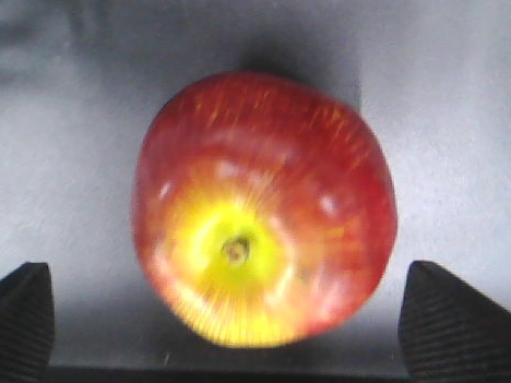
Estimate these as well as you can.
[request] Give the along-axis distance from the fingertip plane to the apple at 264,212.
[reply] 14 mm
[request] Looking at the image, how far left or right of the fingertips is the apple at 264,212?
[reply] 7 mm right
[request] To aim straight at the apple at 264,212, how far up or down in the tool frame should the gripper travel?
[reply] 16 mm up
